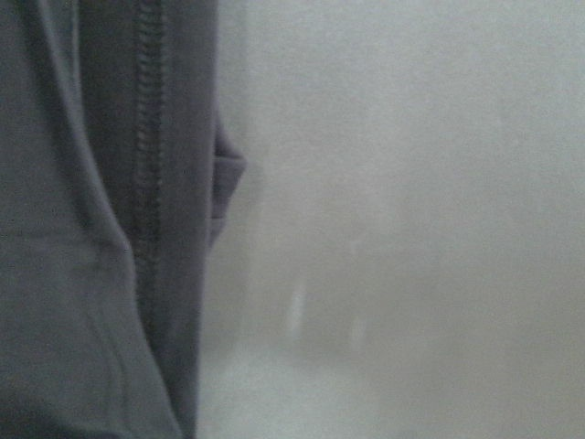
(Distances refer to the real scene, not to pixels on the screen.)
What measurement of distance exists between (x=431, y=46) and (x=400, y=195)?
50mm

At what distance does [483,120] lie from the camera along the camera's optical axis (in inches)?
5.81

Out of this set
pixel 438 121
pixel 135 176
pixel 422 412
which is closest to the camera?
pixel 135 176

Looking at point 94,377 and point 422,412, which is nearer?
point 94,377

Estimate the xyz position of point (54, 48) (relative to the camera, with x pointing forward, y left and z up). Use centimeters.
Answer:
(11.4, 6.5, 4.6)

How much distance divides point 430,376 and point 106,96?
0.486 feet

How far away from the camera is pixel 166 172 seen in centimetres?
12.4

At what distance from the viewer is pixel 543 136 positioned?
0.15 meters

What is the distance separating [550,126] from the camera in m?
0.15

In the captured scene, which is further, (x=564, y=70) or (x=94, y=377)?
(x=564, y=70)

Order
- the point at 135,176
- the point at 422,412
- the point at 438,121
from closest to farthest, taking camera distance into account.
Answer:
the point at 135,176, the point at 438,121, the point at 422,412

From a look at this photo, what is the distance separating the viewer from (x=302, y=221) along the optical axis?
0.461 ft

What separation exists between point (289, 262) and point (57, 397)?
3.22 inches

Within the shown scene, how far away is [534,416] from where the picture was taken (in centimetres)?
17.7

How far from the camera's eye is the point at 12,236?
120 mm

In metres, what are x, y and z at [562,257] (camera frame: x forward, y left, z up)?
(0.165, -0.105, -0.015)

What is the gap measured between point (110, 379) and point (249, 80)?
10.1cm

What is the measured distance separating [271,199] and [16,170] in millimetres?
73

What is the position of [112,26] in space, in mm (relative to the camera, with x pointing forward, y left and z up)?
(116, 50, 53)

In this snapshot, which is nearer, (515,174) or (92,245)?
(92,245)

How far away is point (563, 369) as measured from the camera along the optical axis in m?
0.17

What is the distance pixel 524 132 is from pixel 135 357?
0.500 ft

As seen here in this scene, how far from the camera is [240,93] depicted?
0.423 ft
